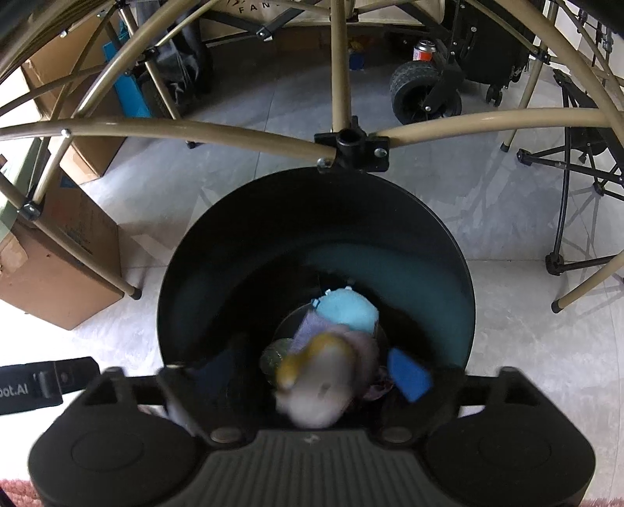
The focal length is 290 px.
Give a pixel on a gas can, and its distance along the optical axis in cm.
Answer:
[422, 50], 53.9 cm

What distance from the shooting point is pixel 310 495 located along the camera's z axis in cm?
4.0

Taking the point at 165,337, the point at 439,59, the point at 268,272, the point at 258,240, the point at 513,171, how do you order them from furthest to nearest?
the point at 513,171, the point at 439,59, the point at 268,272, the point at 258,240, the point at 165,337

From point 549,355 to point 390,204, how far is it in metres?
0.446

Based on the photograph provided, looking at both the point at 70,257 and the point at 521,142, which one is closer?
the point at 70,257

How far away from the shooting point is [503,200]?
51.8 centimetres

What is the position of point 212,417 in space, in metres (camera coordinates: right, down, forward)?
(-0.025, 0.034, 0.063)

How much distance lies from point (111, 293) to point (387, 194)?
54.6cm

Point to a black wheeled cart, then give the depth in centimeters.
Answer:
(421, 93), 52.6 centimeters

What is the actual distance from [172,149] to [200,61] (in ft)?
0.899

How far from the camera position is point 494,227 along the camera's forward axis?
1.622 ft

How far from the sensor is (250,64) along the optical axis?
2.811ft

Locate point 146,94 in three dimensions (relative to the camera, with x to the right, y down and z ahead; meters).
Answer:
(-0.497, -0.555, 0.621)

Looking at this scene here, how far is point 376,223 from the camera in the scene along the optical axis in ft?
0.851

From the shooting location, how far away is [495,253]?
47.3cm

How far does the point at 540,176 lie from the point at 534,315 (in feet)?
1.305

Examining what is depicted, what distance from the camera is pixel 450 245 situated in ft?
0.614

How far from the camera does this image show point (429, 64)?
1.586 ft

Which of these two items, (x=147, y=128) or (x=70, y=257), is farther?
(x=70, y=257)
